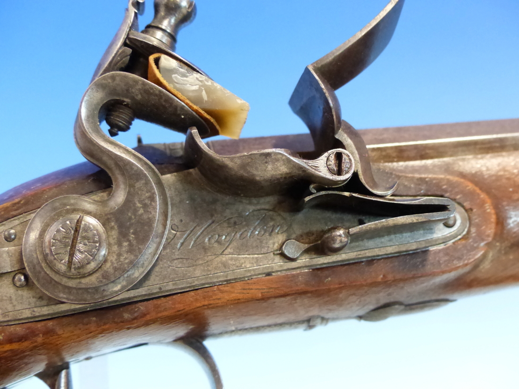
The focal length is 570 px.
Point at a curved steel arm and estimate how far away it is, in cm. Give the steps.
Location: (266, 169)
Edge pixels: (187, 161), (352, 172)
Size in pixels = √((352 − 187)² + (172 − 161)²) = 165 px
Physical size ≈ 3.5 cm
Distance = focal length × physical size ÷ size in pixels = 570 × 3.5 ÷ 165 = 12.1 cm
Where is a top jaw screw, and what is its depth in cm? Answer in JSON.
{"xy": [119, 119], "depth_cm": 12.1}
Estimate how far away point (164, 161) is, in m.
0.129
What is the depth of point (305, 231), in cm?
12.6
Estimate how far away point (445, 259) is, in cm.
13.1
